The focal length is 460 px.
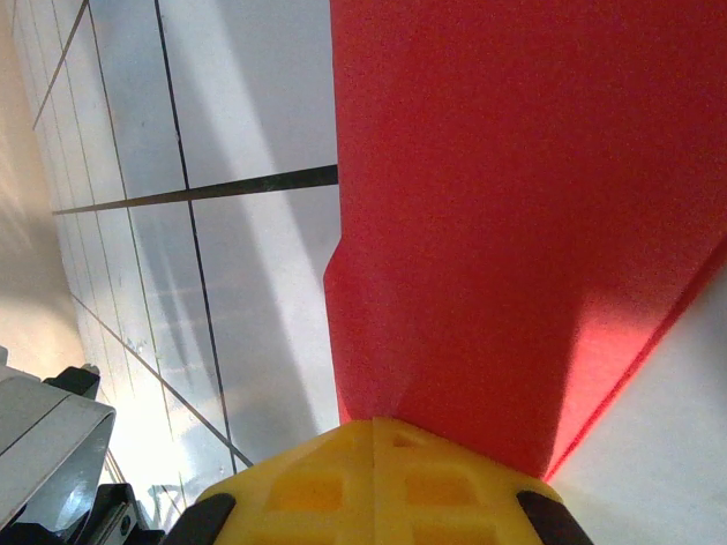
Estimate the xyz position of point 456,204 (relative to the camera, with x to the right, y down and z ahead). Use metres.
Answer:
(0.014, -0.010, 0.067)

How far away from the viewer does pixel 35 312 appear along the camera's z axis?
60.7cm

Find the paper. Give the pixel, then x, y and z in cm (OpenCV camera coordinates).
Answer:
(512,202), at (2.0, -0.9, 6.0)

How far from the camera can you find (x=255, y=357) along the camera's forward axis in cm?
14.4

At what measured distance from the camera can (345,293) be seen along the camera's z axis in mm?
93

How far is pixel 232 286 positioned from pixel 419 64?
0.102 meters

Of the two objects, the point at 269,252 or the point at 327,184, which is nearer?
the point at 327,184

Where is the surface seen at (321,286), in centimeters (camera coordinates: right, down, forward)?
(-1.0, 0.3, 10.6)

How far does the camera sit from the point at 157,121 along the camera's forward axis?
175mm

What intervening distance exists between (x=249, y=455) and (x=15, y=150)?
0.621 metres

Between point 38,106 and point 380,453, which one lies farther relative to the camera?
point 38,106

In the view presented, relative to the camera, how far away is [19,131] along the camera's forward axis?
580 mm

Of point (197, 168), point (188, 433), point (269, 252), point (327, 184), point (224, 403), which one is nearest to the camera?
point (327, 184)

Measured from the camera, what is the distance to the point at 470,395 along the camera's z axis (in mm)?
72

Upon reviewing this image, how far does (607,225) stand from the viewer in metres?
0.051

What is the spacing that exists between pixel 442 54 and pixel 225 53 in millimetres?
79

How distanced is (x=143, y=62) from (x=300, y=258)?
122 mm

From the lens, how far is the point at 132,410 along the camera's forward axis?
0.366 m
